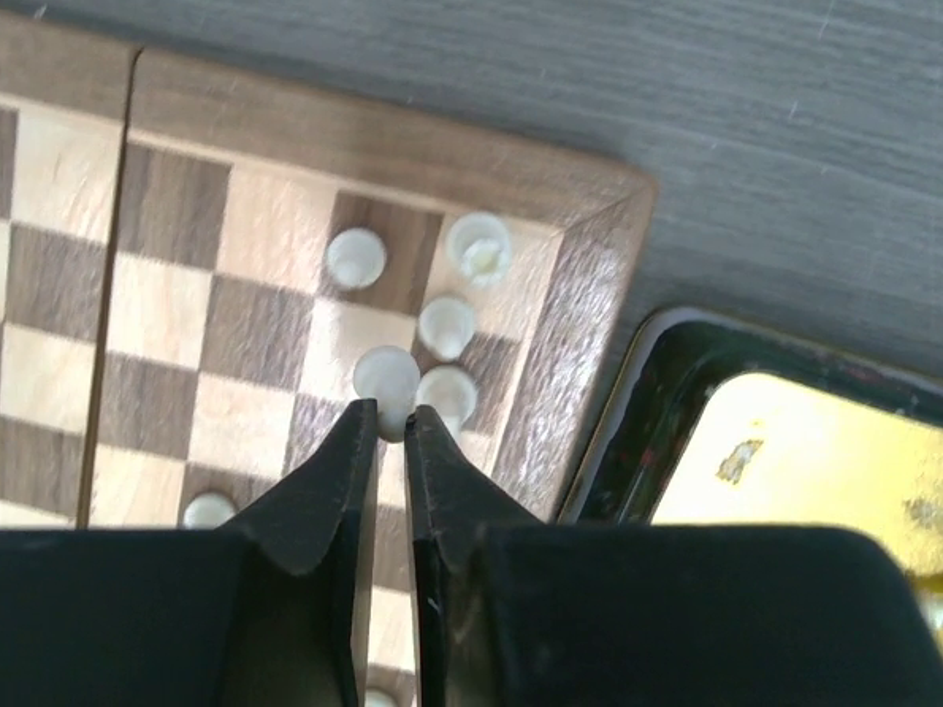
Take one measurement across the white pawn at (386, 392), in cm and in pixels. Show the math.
Actual size ≈ 2.2 cm
Edge pixels: (386, 346), (386, 439)
Size in pixels = 439 - 346 = 93 px
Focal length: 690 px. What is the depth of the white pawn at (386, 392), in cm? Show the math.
Depth = focal length · actual size / size in pixels = 690 · 2.2 / 93 = 16.3 cm
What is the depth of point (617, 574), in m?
0.033
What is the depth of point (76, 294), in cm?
19.8
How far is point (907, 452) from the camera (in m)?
0.224
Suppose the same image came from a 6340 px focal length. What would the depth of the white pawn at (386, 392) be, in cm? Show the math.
Depth = focal length · actual size / size in pixels = 6340 · 2.2 / 93 = 150.0 cm
